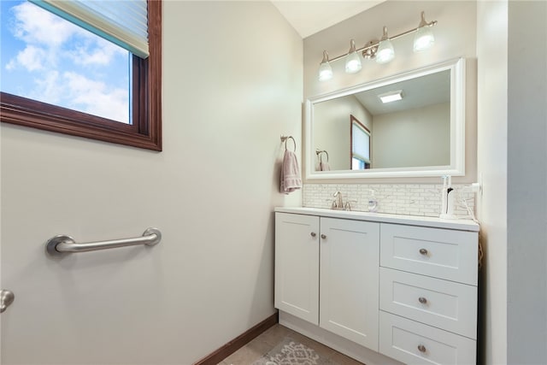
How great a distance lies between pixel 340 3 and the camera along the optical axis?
1.72m

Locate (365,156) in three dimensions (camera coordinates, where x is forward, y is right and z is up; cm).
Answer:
(175, 75, 21)

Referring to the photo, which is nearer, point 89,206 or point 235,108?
point 89,206

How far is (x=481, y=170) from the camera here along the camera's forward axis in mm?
1122

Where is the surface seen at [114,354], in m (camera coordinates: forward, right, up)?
(0.91, -0.68, -0.73)

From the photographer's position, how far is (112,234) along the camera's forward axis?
90 centimetres

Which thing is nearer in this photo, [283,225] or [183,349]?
[183,349]

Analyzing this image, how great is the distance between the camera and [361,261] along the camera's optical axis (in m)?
1.29

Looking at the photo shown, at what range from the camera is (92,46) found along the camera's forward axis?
0.92 meters

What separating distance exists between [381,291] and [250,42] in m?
1.85

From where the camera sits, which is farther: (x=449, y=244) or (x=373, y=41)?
(x=373, y=41)

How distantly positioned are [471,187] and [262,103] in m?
1.44

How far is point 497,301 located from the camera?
2.33ft

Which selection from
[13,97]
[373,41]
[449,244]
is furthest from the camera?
[373,41]

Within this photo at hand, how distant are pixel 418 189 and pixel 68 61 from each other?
2.00m

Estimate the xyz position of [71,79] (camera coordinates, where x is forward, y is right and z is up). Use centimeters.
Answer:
(86, -81, 42)

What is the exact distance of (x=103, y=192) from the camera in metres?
0.88

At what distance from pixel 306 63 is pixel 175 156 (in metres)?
1.65

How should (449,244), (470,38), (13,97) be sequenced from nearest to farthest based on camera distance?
1. (13,97)
2. (449,244)
3. (470,38)

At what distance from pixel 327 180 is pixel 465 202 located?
3.04 ft

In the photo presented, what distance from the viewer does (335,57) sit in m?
1.92

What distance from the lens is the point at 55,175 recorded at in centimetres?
76

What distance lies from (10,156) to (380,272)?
166cm
